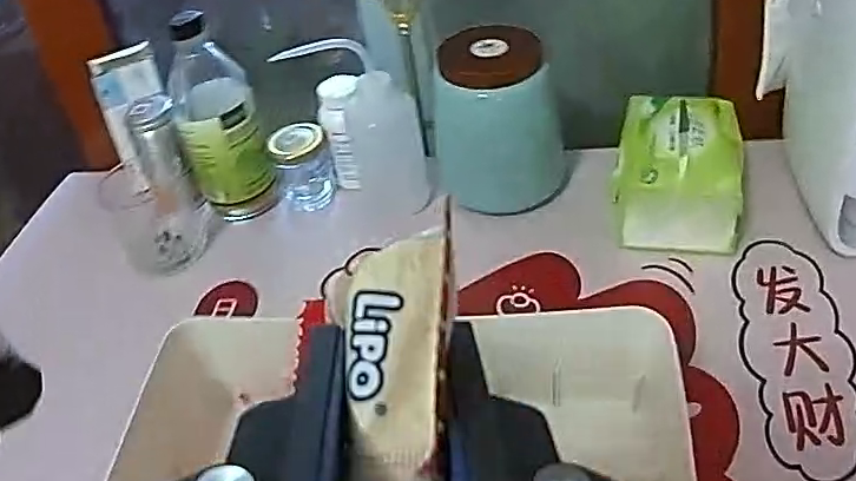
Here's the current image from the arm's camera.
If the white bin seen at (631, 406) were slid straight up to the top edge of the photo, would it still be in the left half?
no

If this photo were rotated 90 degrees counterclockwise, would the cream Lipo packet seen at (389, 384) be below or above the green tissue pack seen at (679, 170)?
below

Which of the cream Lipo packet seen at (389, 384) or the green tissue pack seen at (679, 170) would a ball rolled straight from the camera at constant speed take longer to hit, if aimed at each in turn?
the green tissue pack

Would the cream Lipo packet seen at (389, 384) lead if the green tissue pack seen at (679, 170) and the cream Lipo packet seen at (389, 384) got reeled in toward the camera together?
yes

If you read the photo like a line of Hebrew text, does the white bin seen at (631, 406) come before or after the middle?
before

